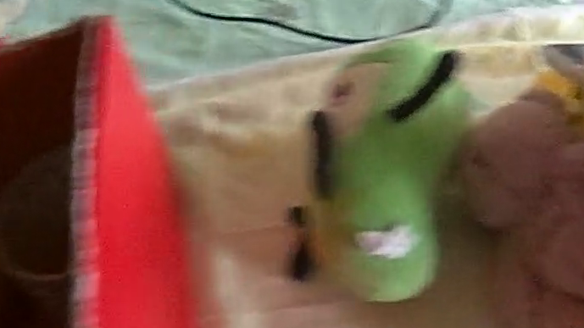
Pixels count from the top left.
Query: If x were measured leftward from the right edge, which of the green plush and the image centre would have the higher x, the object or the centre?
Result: the centre
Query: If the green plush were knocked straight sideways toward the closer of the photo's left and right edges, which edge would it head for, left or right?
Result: right
